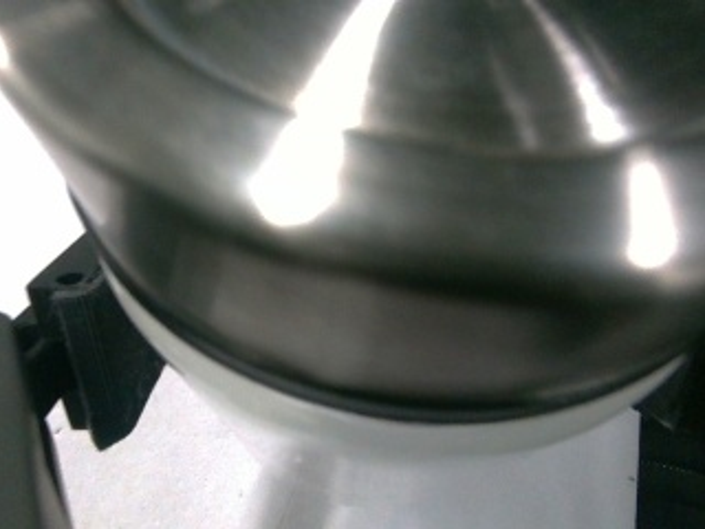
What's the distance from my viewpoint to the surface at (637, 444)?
Roughly 172 millimeters from the viewpoint.
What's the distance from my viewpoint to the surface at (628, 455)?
Roughly 170 millimeters from the viewpoint.
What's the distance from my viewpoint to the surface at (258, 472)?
Roughly 161 millimeters from the viewpoint.
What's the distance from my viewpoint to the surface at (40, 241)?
Roughly 203 millimeters from the viewpoint.
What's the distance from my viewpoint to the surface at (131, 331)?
Roughly 83 millimeters from the viewpoint.
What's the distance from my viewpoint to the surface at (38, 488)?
Roughly 48 millimeters from the viewpoint.
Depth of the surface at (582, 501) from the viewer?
Looks like 162 millimeters.
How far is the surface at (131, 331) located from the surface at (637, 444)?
175 millimeters
